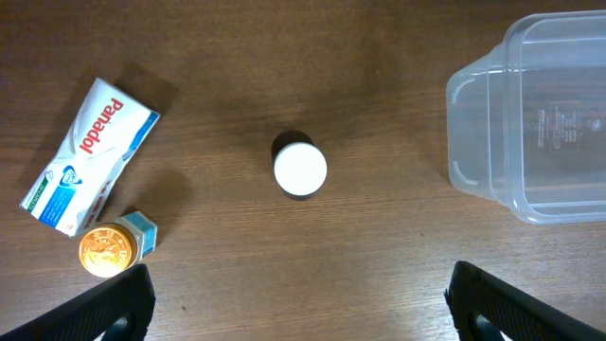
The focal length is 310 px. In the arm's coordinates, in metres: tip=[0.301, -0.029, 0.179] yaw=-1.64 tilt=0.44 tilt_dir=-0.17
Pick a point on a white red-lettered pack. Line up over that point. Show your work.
White red-lettered pack: pixel (112, 124)
Spot straight below the gripper: (293, 203)
Offset right in the image ≈ -0.146 m
Offset up in the image ≈ 0.066 m
Image right, in the arm's axes = (cos(yaw), sin(yaw)) = (cos(-1.64), sin(-1.64)) = (-0.069, -0.998)
Image up, in the arm's axes = (-sin(yaw), cos(yaw)) = (0.998, -0.069)
Move = offset right × image right + offset up × image up = -0.146 × (-0.069, -0.998) + 0.066 × (0.998, -0.069) = (0.076, 0.141) m
New position = tip + move = (0.301, -0.029) + (0.076, 0.141) = (0.377, 0.112) m
Length of the move = √(0.076² + 0.141²) = 0.160 m
Lined up to begin with (within 0.02 m)? 0.160 ≥ 0.02, so no
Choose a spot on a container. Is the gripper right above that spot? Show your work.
Container: pixel (531, 178)
Spot straight below the gripper: (293, 203)
Offset right in the image ≈ 0.233 m
Offset up in the image ≈ 0.025 m
Image right, in the arm's axes = (cos(yaw), sin(yaw)) = (cos(-1.64), sin(-1.64)) = (-0.069, -0.998)
Image up, in the arm's axes = (-sin(yaw), cos(yaw)) = (0.998, -0.069)
Move = offset right × image right + offset up × image up = 0.233 × (-0.069, -0.998) + 0.025 × (0.998, -0.069) = (0.009, -0.234) m
New position = tip + move = (0.301, -0.029) + (0.009, -0.234) = (0.310, -0.263) m
Length of the move = √(0.009² + (-0.234)²) = 0.234 m
Lined up (within 0.02 m)? 0.234 ≥ 0.02, so no
